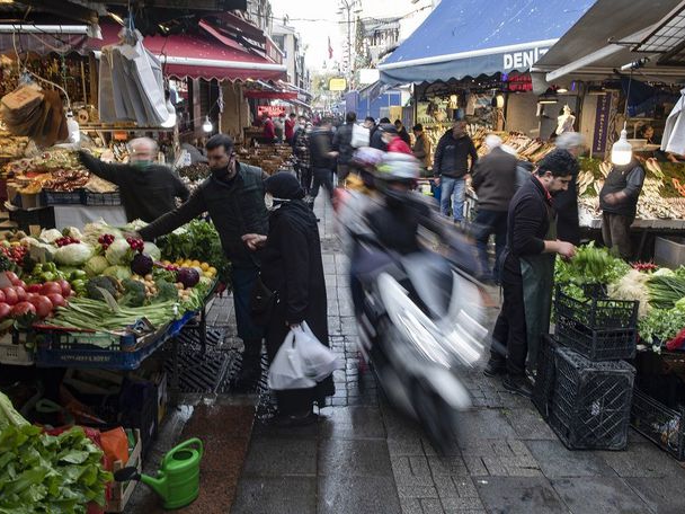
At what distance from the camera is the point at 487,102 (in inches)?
722

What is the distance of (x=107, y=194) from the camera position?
8945mm

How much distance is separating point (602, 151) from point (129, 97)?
8.94 m

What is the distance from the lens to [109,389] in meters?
4.41

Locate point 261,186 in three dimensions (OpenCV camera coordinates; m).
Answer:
(-0.74, -0.64, 5.44)

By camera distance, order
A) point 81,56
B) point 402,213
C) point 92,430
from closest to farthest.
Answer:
point 92,430 < point 402,213 < point 81,56

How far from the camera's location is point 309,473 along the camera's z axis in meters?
4.24

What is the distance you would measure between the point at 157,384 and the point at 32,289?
1.16 meters

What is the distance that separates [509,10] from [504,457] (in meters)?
10.1

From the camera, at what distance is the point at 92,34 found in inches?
247

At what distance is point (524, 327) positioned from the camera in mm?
5574

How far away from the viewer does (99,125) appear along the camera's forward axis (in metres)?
10.7

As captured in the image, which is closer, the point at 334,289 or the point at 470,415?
the point at 470,415

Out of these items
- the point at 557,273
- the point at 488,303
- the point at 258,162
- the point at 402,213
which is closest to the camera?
the point at 402,213

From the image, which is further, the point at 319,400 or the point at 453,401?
the point at 319,400

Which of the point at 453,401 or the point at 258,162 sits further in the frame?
the point at 258,162

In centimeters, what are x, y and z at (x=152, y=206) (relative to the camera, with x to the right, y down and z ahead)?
(-212, -56, 663)

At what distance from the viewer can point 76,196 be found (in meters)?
9.04

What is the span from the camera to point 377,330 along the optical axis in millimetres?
4369

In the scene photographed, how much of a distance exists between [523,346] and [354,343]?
196 cm

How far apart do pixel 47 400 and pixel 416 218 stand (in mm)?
2988

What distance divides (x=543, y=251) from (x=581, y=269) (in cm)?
73

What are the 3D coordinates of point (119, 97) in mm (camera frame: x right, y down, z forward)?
(-1932, -1384, 5147)
